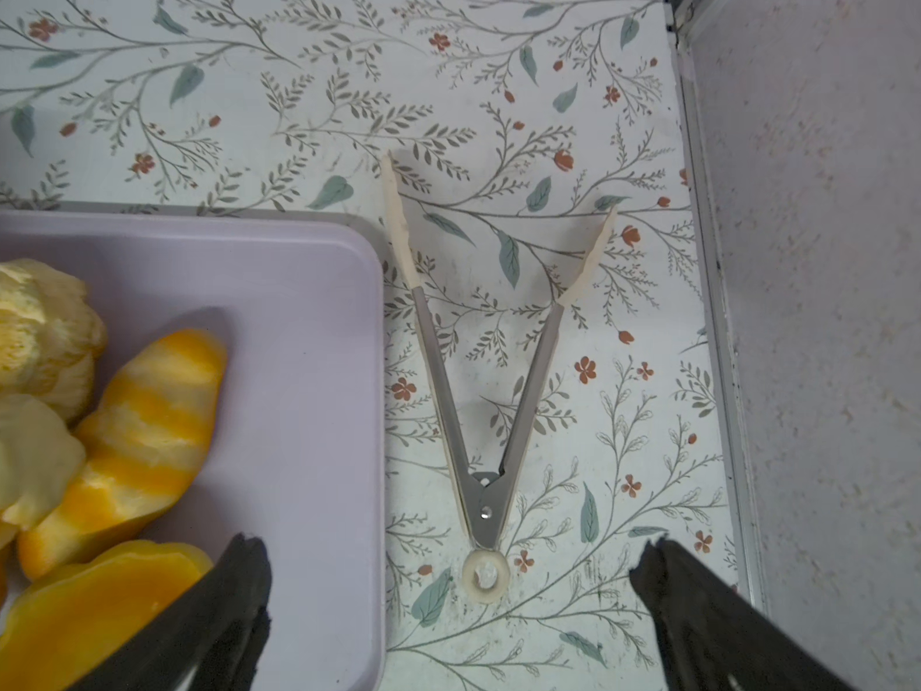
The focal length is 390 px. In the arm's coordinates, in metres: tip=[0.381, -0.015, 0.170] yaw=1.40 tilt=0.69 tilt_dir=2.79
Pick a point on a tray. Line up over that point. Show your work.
Tray: at (278, 285)
Where the gripper would land: (422, 480)
Offset right in the picture ≈ -0.093 m
Offset up in the picture ≈ 0.114 m
Picture right, in the arm's axes = (cos(yaw), sin(yaw)) = (cos(1.40), sin(1.40)) = (0.170, 0.985)
Picture up, in the arm's axes = (-sin(yaw), cos(yaw)) = (-0.985, 0.170)
Move = offset right · picture right + offset up · picture up = -0.093 · (0.170, 0.985) + 0.114 · (-0.985, 0.170) = (-0.128, -0.072) m
Goal = tip + move = (0.381, -0.015) + (-0.128, -0.072) = (0.253, -0.087) m
Distance to move = √((-0.128)² + (-0.072)²) = 0.147 m
Lined up before the move (within 0.02 m)? 0.147 ≥ 0.02, so no
